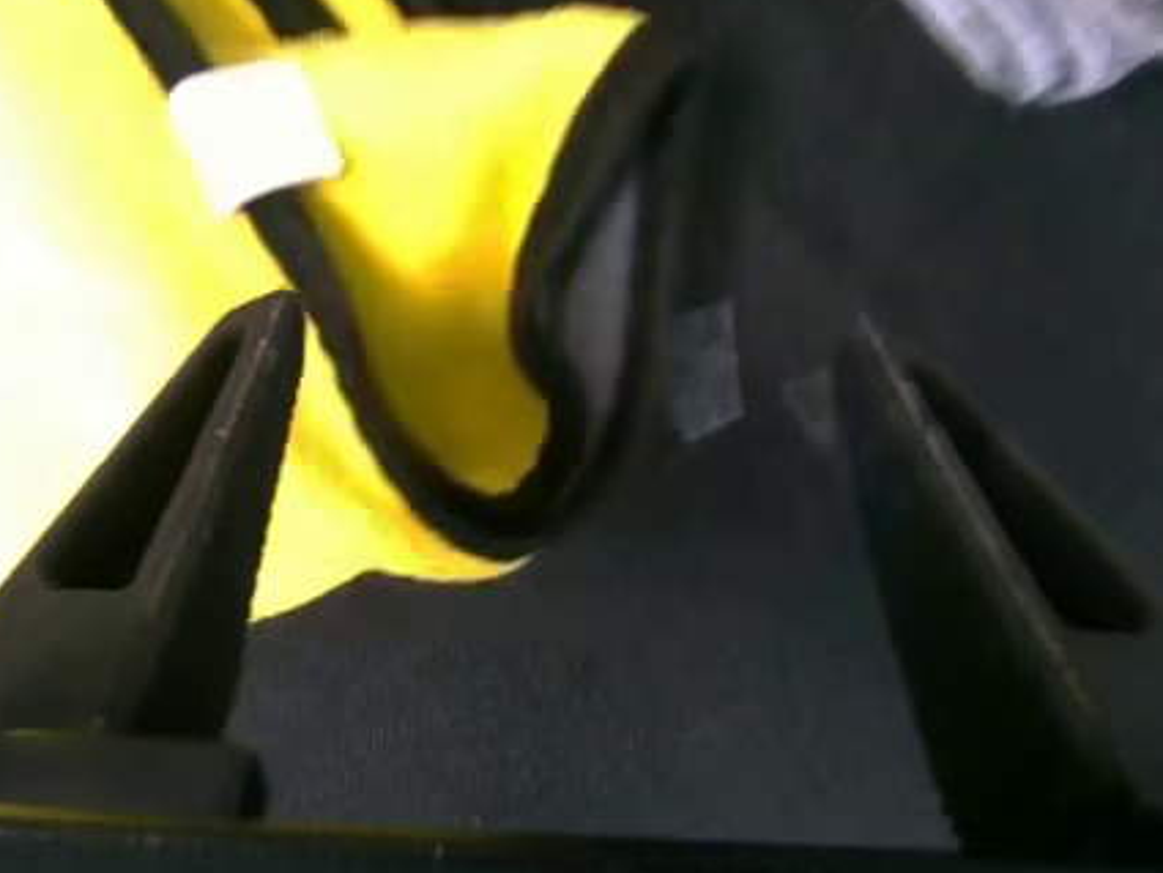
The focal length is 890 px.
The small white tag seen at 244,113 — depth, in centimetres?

Approximately 15 cm.

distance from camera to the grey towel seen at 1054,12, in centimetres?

Approximately 16 cm.

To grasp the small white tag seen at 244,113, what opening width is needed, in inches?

Approximately 1 in.

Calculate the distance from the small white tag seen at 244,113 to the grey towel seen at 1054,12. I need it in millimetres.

Approximately 150 mm.

